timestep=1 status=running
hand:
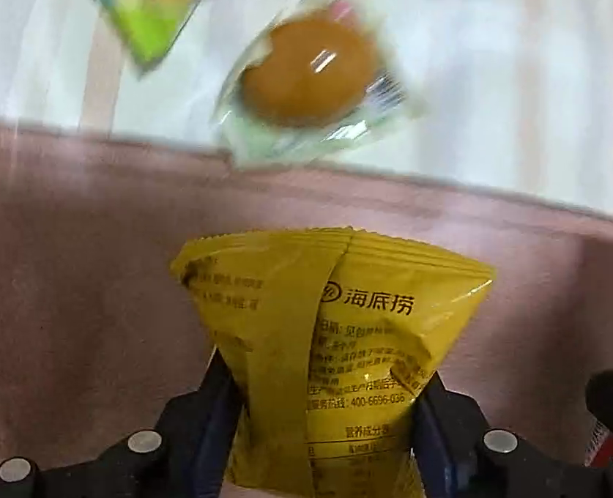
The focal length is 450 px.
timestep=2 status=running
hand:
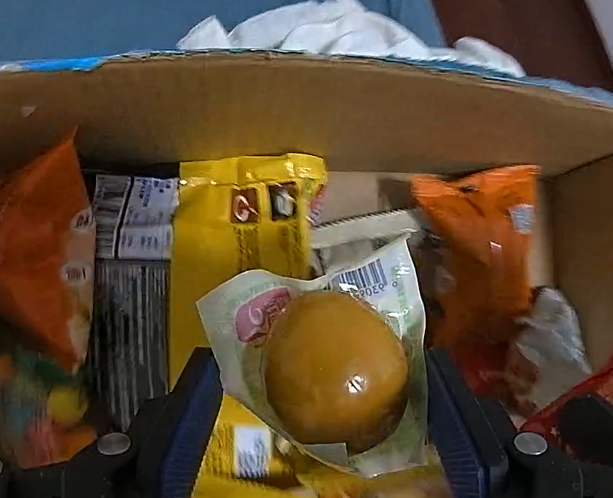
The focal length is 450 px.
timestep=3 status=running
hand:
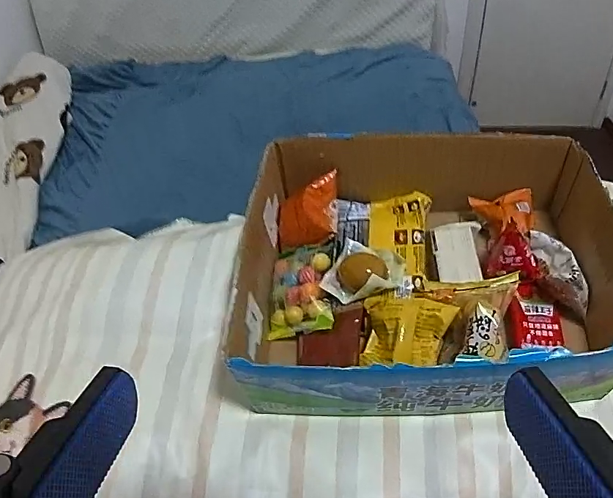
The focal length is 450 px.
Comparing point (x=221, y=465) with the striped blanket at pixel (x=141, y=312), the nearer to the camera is point (x=221, y=465).
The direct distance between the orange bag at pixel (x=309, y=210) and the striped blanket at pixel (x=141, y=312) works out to 20.1 centimetres.
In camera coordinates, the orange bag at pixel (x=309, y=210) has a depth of 44.5 centimetres.
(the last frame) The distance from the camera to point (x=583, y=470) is 6.7 centimetres.
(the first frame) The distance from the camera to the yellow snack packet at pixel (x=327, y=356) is 8.6 centimetres.
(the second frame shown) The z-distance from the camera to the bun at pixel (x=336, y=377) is 10.2 centimetres.
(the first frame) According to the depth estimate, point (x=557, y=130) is 17.9 centimetres from the camera.
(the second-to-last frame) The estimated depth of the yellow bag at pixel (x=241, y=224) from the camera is 19.0 centimetres.
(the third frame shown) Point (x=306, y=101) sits 131.0 centimetres from the camera.
